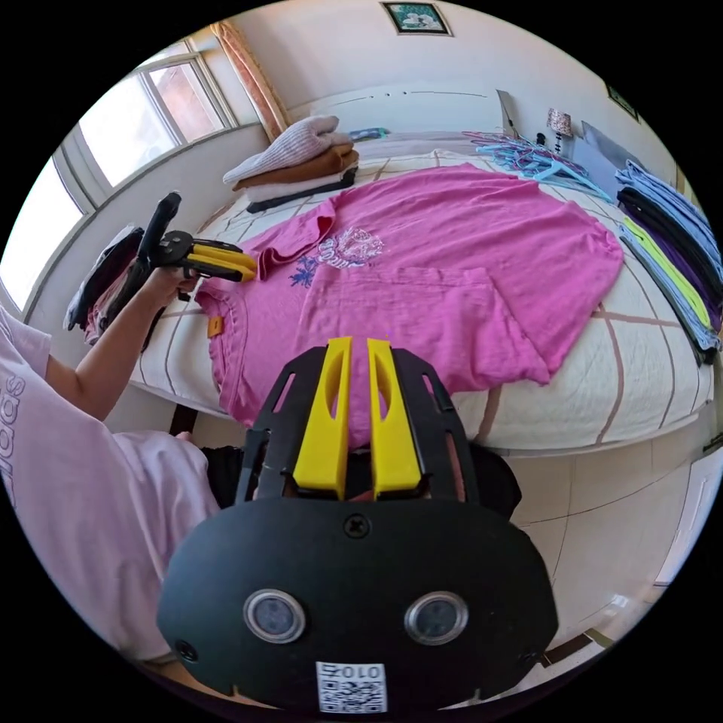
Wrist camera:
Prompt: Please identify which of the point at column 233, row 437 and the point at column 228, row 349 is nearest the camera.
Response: Going with the point at column 228, row 349.

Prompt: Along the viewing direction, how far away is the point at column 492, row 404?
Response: That's 17.4 centimetres.

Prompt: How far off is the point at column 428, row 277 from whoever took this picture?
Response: Somewhere near 22.2 centimetres.

